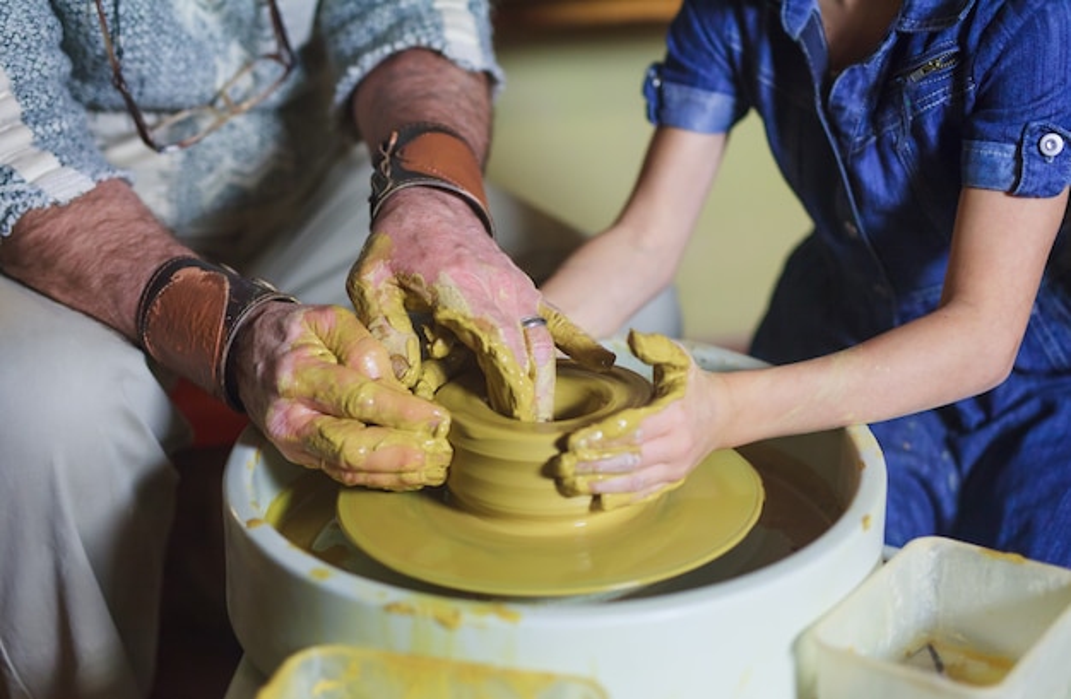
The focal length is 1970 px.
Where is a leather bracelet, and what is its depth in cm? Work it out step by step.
Position in the image: (199, 320)
Endpoints: (194, 258), (206, 390)
Size in pixels = √((206 − 194)² + (390 − 258)²) = 133 px
True size ≈ 9.6 cm
Depth = focal length × true size ÷ size in pixels = 1970 × 9.6 ÷ 133 = 142.2 cm
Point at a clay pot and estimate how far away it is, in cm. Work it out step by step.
Position in the image: (531, 448)
Endpoints: (449, 496), (649, 381)
Size in pixels = √((649 − 449)² + (496 − 381)²) = 231 px
True size ≈ 15.0 cm
Depth = focal length × true size ÷ size in pixels = 1970 × 15.0 ÷ 231 = 127.9 cm
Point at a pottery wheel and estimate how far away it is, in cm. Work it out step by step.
Position in the image: (556, 554)
Endpoints: (355, 544), (755, 520)
Size in pixels = √((755 − 355)² + (544 − 520)²) = 401 px
True size ≈ 26.1 cm
Depth = focal length × true size ÷ size in pixels = 1970 × 26.1 ÷ 401 = 128.2 cm
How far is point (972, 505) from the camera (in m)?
1.557
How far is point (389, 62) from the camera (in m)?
1.715
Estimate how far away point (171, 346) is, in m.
1.446
